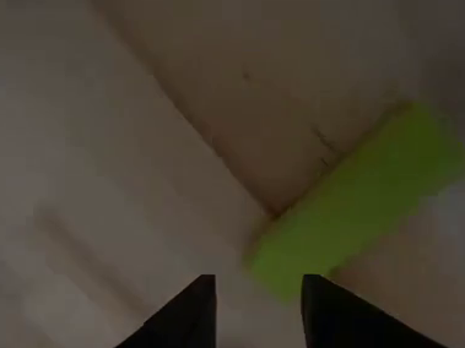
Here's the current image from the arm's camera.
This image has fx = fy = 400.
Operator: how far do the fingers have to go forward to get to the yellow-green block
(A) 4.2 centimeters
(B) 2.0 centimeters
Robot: (B)
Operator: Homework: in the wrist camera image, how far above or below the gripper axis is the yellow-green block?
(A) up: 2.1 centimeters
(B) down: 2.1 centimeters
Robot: (A)
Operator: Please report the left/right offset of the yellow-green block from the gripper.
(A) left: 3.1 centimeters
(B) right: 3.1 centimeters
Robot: (B)
